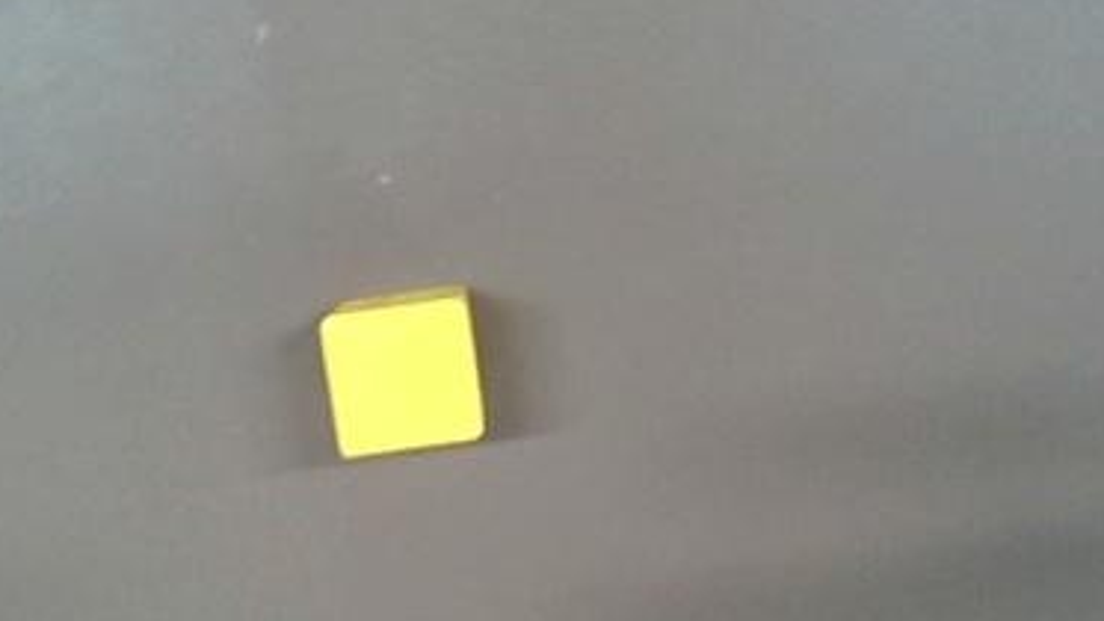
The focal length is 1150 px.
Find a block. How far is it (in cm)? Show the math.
Position in the image: (401, 371)
Edge pixels: (326, 384), (484, 362)
Span in pixels = √((484 - 326)² + (384 - 362)²) = 160 px
Physical span ≈ 5.4 cm
Depth = focal length × physical span / span in pixels = 1150 × 5.4 / 160 = 38.8 cm
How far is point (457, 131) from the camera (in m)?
0.422
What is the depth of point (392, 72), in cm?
41.8
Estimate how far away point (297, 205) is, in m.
0.427
